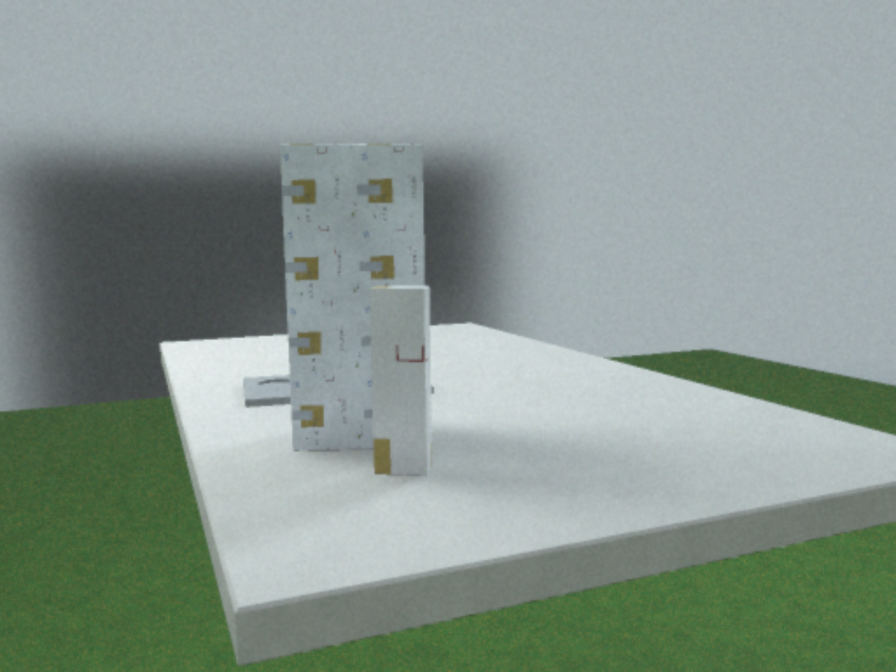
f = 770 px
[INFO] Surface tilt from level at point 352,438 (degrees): 90
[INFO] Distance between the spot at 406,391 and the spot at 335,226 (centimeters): 15
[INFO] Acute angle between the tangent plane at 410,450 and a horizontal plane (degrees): 90
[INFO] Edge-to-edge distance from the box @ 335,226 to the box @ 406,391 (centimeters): 5
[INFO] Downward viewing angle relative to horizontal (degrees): 8
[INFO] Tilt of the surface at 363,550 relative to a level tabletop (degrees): 0
